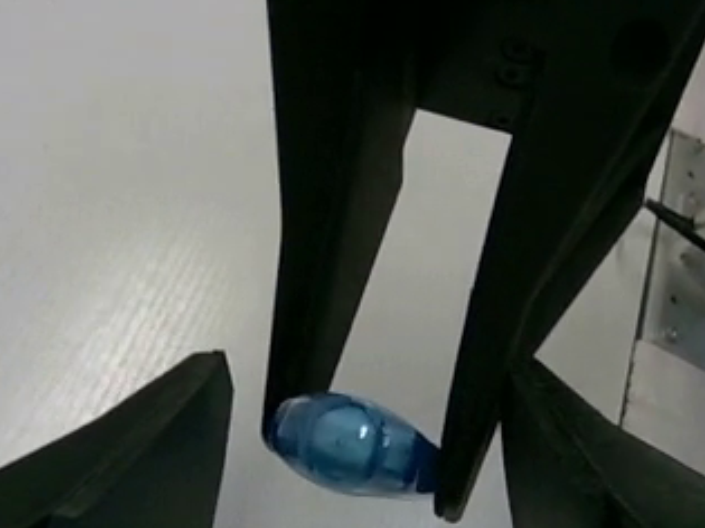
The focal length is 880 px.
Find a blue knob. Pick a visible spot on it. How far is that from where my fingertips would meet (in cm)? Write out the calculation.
Where the fingertips would meet: at (355, 373), depth ~ 14.9 cm
Blue knob: at (354, 448), depth ~ 11.4 cm
Ahead = object depth - fingertip depth = 11.4 - 14.9 = -3.5 cm
Right of the fingertips ~ 0.1 cm
Down from the fingertips ~ 0.5 cm
Total distance = sqrt(ahead**2 + right**2 + down**2) = sqrt((-3.5)**2 + 0.1**2 + 0.5**2) = 3.5 cm
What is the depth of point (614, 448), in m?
0.099
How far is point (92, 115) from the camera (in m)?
0.501
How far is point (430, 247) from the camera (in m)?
0.552
